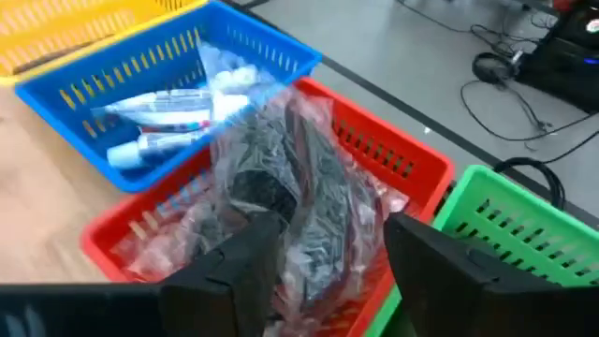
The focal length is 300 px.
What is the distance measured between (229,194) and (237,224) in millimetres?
14

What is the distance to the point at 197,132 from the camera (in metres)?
0.190

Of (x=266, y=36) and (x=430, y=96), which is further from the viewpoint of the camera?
(x=430, y=96)

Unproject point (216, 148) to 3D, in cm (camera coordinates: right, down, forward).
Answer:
(-4.1, -1.1, 14.7)

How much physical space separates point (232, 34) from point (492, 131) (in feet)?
5.681

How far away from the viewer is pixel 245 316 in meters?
0.068

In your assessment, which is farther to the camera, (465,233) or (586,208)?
(586,208)

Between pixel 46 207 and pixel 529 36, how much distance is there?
3070mm

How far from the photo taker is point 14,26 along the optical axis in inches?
9.20

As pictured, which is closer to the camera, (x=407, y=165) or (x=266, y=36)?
(x=407, y=165)

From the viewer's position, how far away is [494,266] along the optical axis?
0.215 ft

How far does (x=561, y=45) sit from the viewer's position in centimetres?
187.6

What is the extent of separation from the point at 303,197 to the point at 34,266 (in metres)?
0.150

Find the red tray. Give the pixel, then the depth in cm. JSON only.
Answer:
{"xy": [393, 160], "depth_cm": 18.0}

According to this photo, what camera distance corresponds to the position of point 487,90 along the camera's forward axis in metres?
1.832

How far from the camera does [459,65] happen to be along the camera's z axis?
195.8 cm

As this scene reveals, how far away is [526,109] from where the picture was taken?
1770 mm

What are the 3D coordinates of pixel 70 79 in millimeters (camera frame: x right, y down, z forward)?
(-136, -54, 179)
